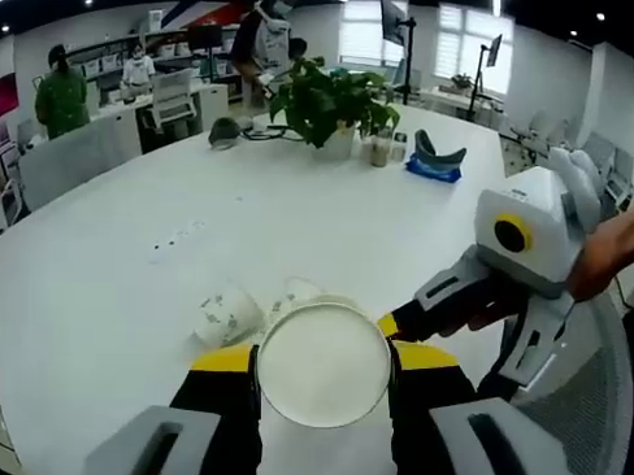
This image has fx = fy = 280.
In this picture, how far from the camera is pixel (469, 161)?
36.3 in

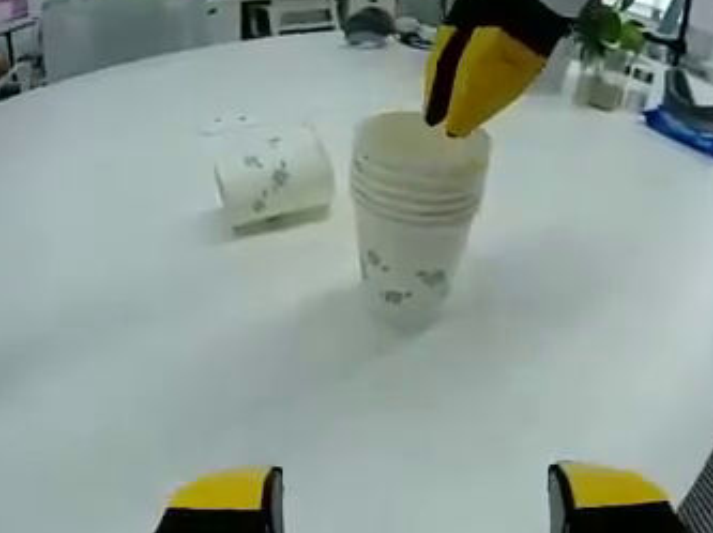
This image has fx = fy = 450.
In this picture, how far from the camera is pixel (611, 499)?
3.0 in

